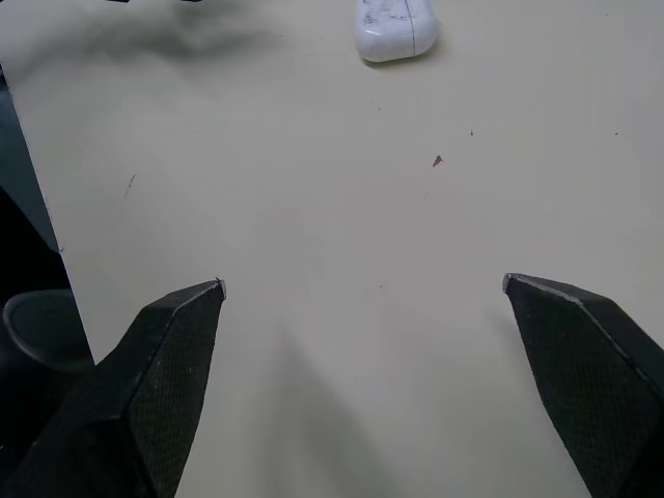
Measured in 3D, the distance from the spot at pixel <167, 310> to the case @ <395, 28> is 20.5 cm.
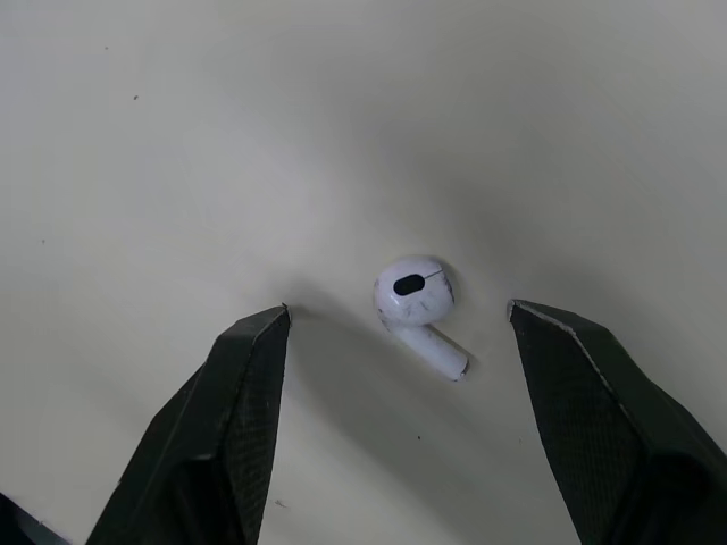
Measured in 3D, the distance from the white earbud @ <414, 298> to the spot at pixel <372, 278> is 1.1 cm.
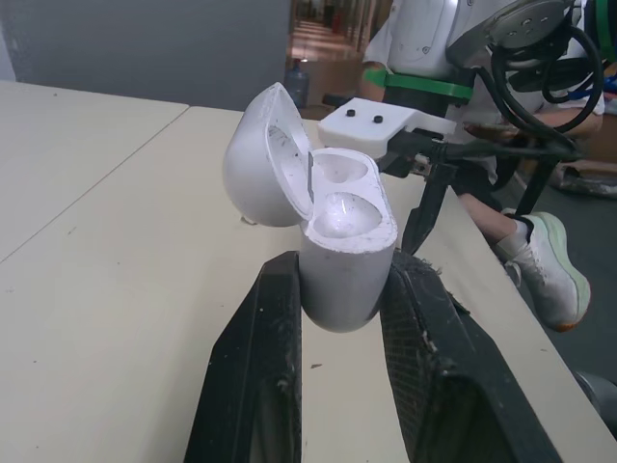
Measured in 3D, the distance from the hinged lid @ <262, 159> to the spot at pixel <161, 146> is 45.8 cm.
